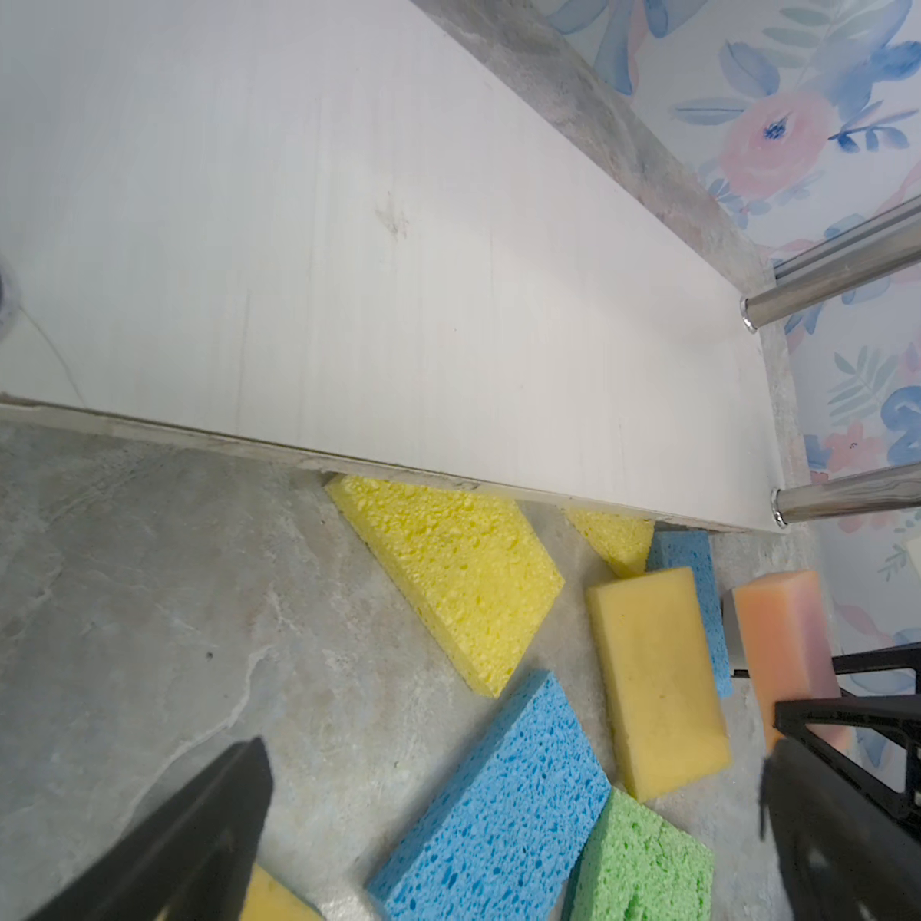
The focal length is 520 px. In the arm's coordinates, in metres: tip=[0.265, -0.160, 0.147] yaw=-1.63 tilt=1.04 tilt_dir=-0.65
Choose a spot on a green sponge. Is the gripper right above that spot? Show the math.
Green sponge: pixel (642, 874)
Going straight down, the gripper lands at: (264, 710)
Error right in the image ≈ 0.207 m
Error up in the image ≈ -0.089 m
Image right, in the arm's axes = (cos(yaw), sin(yaw)) = (cos(-1.63), sin(-1.63)) = (-0.059, -0.998)
Image up, in the arm's axes = (-sin(yaw), cos(yaw)) = (0.998, -0.059)
Move = error right * image right + error up * image up = 0.207 * (-0.059, -0.998) + (-0.089) * (0.998, -0.059) = (-0.101, -0.201) m
Goal = tip + move = (0.265, -0.160) + (-0.101, -0.201) = (0.164, -0.361) m
Distance to move = sqrt((-0.101)^2 + (-0.201)^2) = 0.225 m
Lined up (within 0.02 m)? 0.225 >= 0.02, so no
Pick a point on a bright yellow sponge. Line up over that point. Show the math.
Bright yellow sponge: pixel (457, 548)
Going straight down, the gripper lands at: (264, 710)
Error right in the image ≈ 0.072 m
Error up in the image ≈ 0.062 m
Image right, in the arm's axes = (cos(yaw), sin(yaw)) = (cos(-1.63), sin(-1.63)) = (-0.059, -0.998)
Image up, in the arm's axes = (-sin(yaw), cos(yaw)) = (0.998, -0.059)
Move = error right * image right + error up * image up = 0.072 * (-0.059, -0.998) + 0.062 * (0.998, -0.059) = (0.058, -0.076) m
Goal = tip + move = (0.265, -0.160) + (0.058, -0.076) = (0.323, -0.236) m
Distance to move = sqrt(0.058^2 + (-0.076)^2) = 0.096 m
Already lined up (within 0.02 m)? 0.096 >= 0.02, so no
